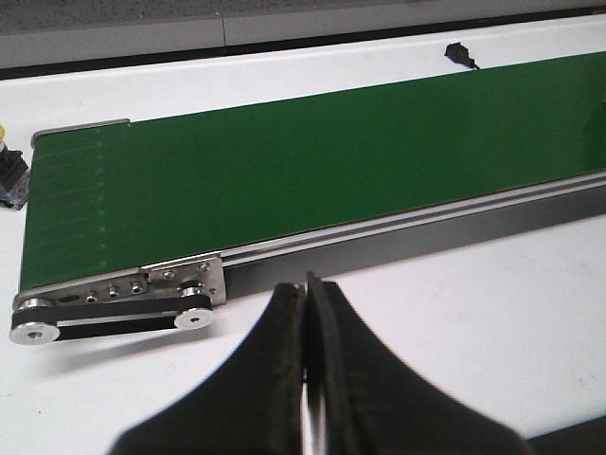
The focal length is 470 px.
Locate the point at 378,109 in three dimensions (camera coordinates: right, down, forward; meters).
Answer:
(0.069, -0.092, 0.435)

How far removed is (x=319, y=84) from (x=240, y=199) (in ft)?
0.87

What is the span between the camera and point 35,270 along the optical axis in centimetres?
31.2

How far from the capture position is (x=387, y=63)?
0.61m

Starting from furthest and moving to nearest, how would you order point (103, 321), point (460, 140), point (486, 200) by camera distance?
point (460, 140), point (486, 200), point (103, 321)

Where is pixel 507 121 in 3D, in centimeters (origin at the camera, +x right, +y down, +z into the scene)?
(19.0, -8.1, 44.0)

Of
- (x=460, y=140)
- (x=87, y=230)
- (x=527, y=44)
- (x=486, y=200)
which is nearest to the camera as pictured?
(x=87, y=230)

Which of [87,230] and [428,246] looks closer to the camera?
[87,230]

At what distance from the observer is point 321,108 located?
43.3 centimetres

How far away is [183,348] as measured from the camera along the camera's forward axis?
14.07 inches

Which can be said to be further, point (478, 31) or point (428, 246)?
point (478, 31)

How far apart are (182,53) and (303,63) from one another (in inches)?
5.99

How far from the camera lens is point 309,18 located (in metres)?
0.59

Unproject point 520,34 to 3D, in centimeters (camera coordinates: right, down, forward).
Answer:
(30.7, -24.6, 66.9)

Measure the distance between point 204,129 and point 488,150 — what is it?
0.805ft

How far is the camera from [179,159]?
38.4 centimetres

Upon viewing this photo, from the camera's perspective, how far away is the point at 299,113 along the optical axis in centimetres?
42.7

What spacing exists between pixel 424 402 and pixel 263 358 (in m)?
0.03

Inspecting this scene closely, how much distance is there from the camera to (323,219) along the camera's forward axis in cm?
35.1

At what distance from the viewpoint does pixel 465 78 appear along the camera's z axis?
1.541ft

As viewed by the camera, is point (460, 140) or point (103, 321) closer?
point (103, 321)

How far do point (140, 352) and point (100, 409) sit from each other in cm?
4.5

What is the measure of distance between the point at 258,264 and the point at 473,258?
19.2 centimetres
